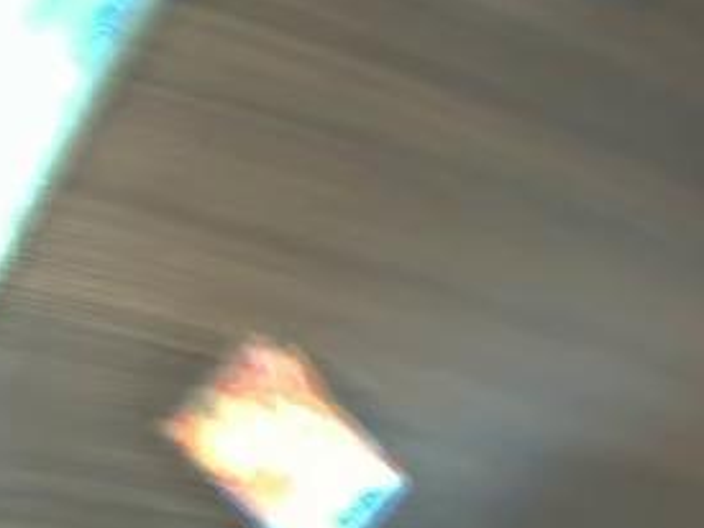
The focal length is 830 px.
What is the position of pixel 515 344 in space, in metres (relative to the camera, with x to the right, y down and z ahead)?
(0.075, 0.038, 0.407)

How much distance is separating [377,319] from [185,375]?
92 mm

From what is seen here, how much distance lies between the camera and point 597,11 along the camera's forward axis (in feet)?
1.546

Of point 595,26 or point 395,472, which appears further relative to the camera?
point 595,26

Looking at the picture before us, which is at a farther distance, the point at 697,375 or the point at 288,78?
the point at 697,375

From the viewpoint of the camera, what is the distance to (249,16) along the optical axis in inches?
14.93

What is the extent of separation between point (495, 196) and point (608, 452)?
134 millimetres

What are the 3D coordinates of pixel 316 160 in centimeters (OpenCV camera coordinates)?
(-1.7, -4.7, 38.0)

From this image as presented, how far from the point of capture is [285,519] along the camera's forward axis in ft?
1.105

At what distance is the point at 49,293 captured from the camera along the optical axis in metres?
0.316

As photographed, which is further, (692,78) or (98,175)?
(692,78)

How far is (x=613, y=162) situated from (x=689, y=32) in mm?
101

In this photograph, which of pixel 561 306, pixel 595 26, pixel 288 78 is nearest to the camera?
pixel 288 78

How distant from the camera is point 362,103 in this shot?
396mm

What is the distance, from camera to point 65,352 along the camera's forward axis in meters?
0.314

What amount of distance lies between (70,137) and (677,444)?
0.326m

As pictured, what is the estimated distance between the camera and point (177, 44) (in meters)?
0.361

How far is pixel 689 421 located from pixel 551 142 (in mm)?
156

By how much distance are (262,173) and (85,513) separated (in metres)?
0.162

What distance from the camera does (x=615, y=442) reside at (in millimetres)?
421

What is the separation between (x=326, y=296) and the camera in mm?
368

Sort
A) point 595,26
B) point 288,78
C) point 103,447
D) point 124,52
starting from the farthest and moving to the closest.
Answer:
point 595,26, point 288,78, point 124,52, point 103,447

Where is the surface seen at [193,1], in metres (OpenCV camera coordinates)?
(-0.071, -0.117, 0.369)
